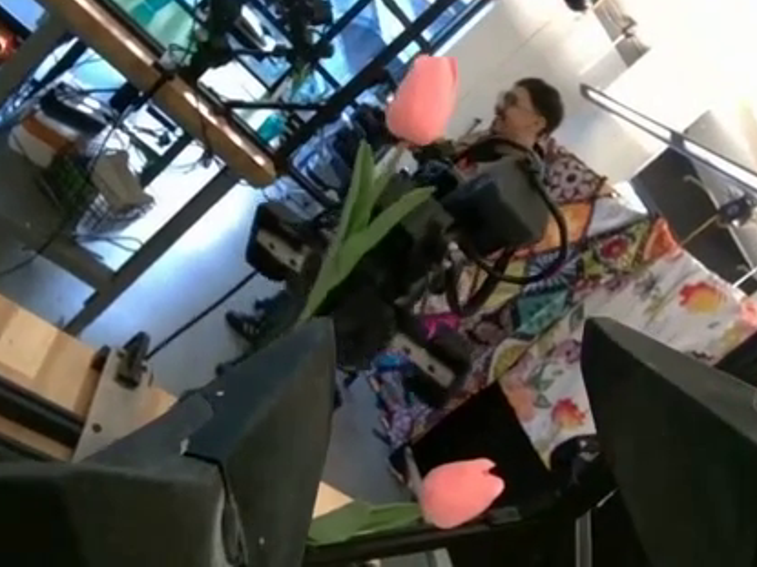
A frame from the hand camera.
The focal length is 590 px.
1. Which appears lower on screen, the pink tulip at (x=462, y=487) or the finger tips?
The pink tulip at (x=462, y=487) is lower in the image.
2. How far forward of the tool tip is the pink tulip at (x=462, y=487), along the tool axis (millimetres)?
171 millimetres forward.
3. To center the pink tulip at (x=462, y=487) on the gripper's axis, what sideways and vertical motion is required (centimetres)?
You'd move 2.1 centimetres right and 18.9 centimetres down.
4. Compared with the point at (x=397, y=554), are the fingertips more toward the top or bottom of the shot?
The fingertips are closer to the top edge than the point at (x=397, y=554).
